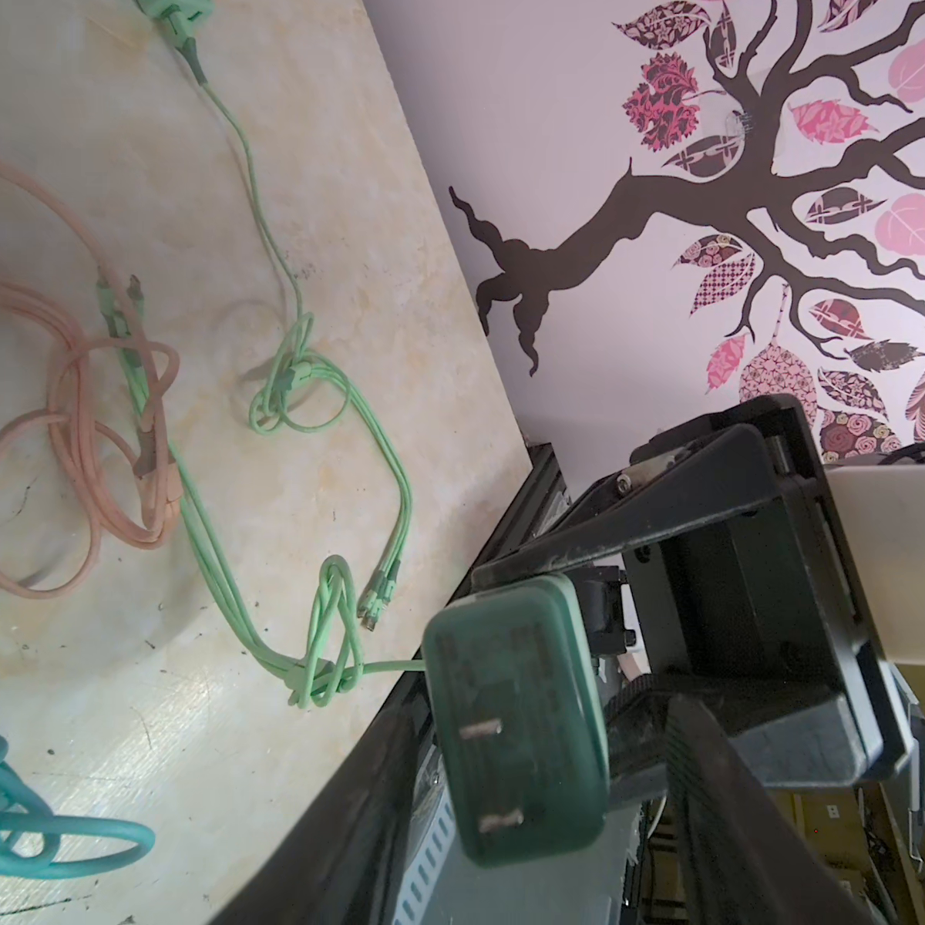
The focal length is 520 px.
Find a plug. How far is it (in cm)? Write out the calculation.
Location: (519, 721)
Opposite edges: (436, 739), (599, 705)
Size in pixels = sqrt((599 - 436)^2 + (739 - 705)^2) = 167 px
Real size: about 2.9 cm
Distance = focal length * real size / size in pixels = 520 * 2.9 / 167 = 9.0 cm
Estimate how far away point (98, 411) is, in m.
0.258
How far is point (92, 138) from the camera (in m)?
0.280
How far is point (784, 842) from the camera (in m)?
0.062
